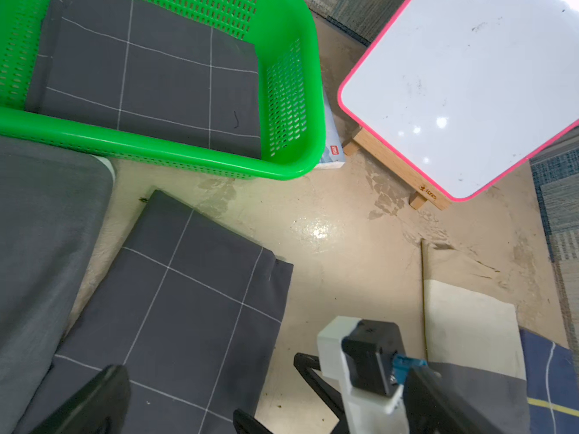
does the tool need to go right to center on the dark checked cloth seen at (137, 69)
No.
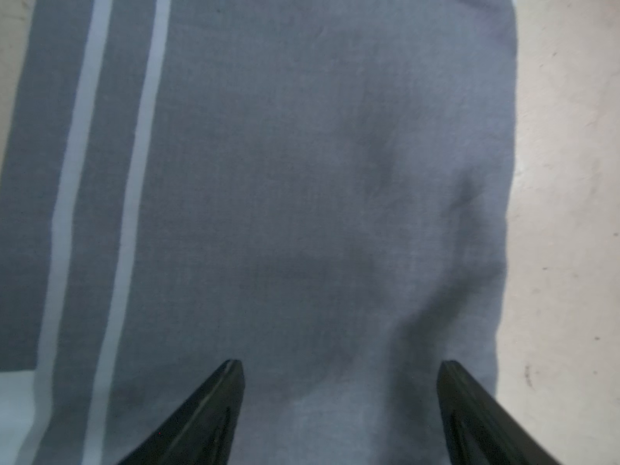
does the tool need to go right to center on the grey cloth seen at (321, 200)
No.
